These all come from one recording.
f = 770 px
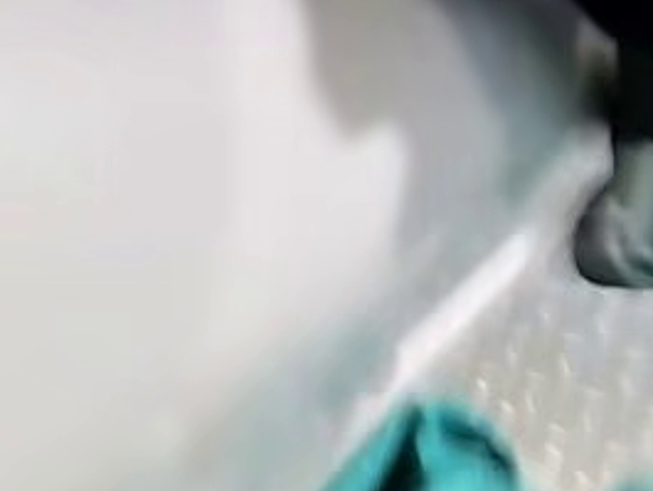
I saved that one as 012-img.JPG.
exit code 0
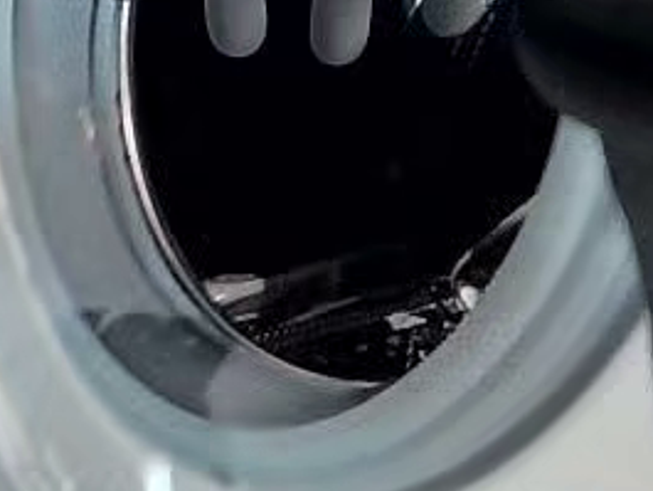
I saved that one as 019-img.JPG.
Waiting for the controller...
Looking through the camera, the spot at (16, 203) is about 36.8 cm away.
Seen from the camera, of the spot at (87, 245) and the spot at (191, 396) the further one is the spot at (87, 245).
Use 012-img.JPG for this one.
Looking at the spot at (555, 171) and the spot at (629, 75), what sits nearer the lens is the spot at (629, 75).
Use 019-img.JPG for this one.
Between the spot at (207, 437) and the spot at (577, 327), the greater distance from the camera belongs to the spot at (207, 437).
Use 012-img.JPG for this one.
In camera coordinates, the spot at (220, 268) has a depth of 10.0 cm.
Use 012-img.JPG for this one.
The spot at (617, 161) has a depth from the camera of 8.4 cm.
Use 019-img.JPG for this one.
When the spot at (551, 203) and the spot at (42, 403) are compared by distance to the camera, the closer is the spot at (551, 203).
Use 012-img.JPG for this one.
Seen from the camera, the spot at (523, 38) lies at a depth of 9.5 cm.
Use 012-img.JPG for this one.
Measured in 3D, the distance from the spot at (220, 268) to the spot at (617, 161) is 5.0 cm.
